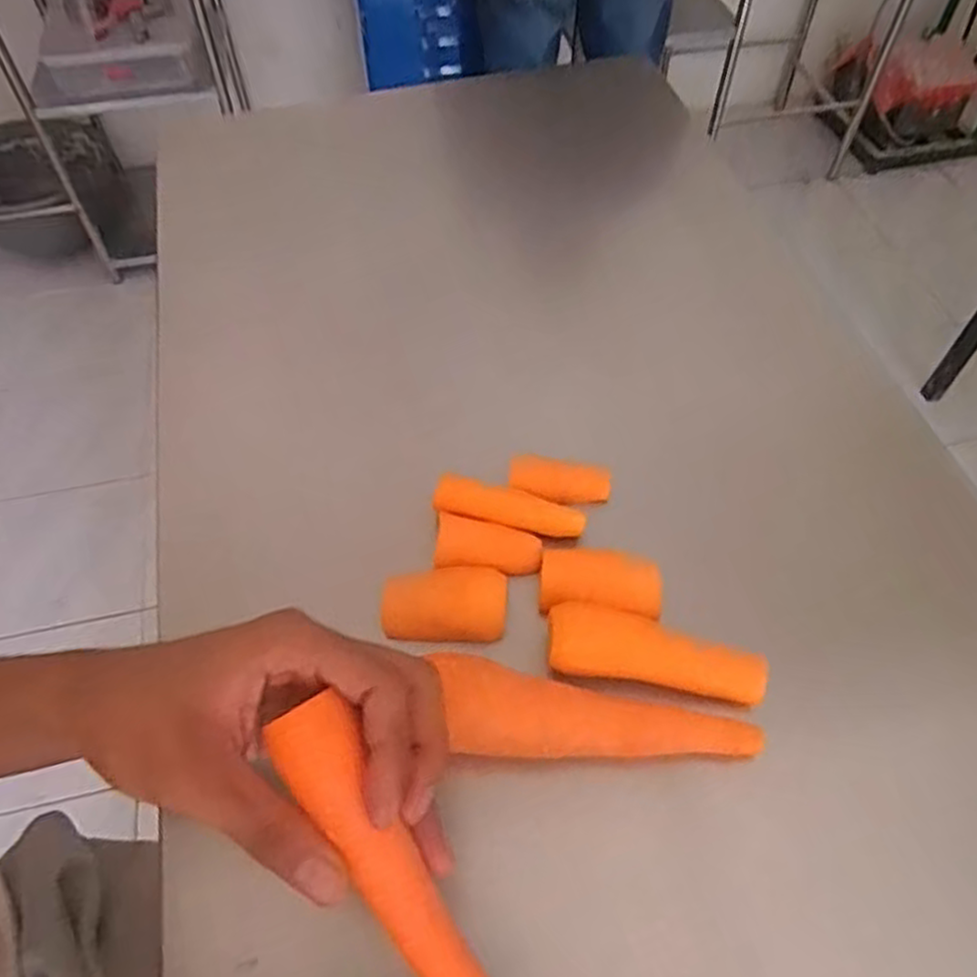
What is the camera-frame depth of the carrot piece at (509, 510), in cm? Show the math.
Opposite edges: (433, 490), (585, 528)
True size parallel to the image plane ≈ 9.2 cm
Size in the image = √((585 - 433)² + (528 - 490)²) = 157 px
Focal length ≈ 730 px
Distance from the camera = focal length · true size / size in the image = 730 · 9.2 / 157 = 42.8 cm
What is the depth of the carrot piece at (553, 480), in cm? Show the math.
Opposite edges: (508, 472), (611, 489)
True size parallel to the image plane ≈ 6.4 cm
Size in the image = √((611 - 508)² + (489 - 472)²) = 104 px
Distance from the camera = focal length · true size / size in the image = 730 · 6.4 / 104 = 44.9 cm
